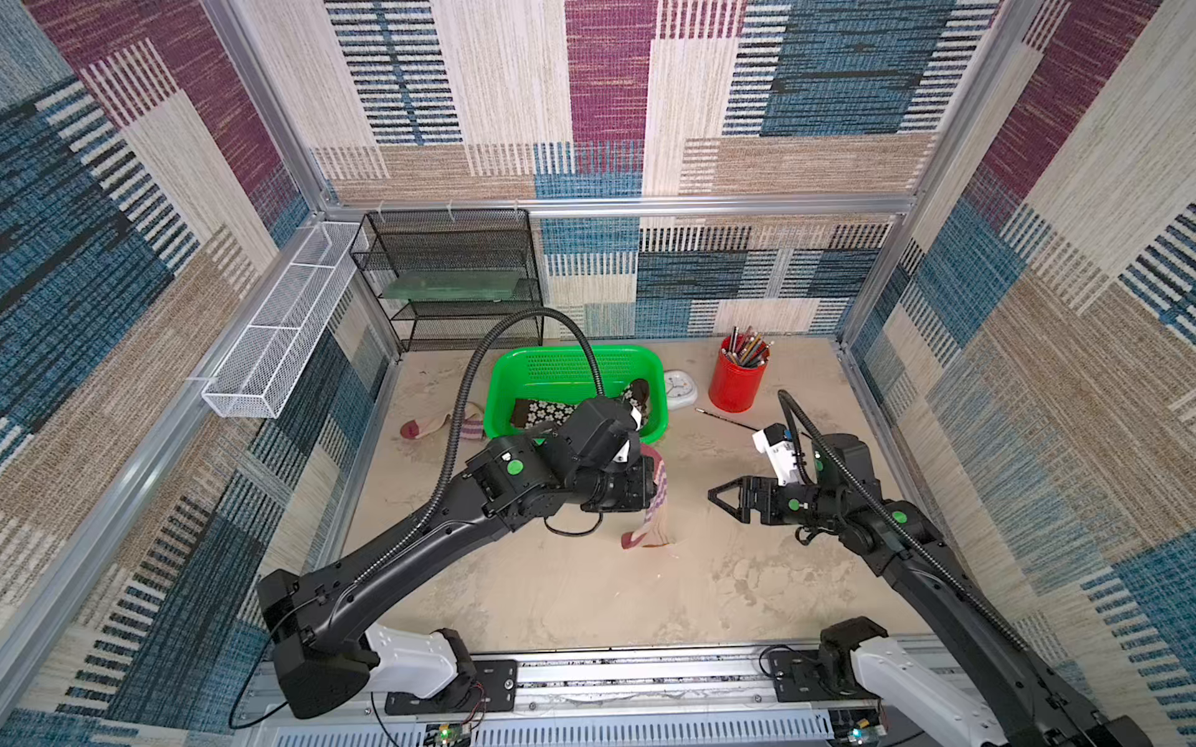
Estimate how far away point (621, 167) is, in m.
0.91
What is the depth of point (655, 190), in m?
0.95
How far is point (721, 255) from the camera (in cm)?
108.4
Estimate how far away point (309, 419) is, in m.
0.91
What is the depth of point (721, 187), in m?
0.95
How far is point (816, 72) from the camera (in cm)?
78.7
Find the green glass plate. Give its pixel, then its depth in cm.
(400, 284), 102.8 cm
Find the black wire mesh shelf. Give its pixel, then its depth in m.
(446, 279), 1.081 m
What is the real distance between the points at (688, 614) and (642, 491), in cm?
38.4
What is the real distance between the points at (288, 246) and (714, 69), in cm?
80.5
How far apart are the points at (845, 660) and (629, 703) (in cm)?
32.9
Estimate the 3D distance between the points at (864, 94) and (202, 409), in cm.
113.8
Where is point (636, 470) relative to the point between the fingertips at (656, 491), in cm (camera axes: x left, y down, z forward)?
3.4, -4.5, -9.0
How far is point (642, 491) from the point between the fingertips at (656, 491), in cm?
10.8
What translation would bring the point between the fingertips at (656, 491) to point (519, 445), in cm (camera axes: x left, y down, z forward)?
15.7, -8.9, -19.7
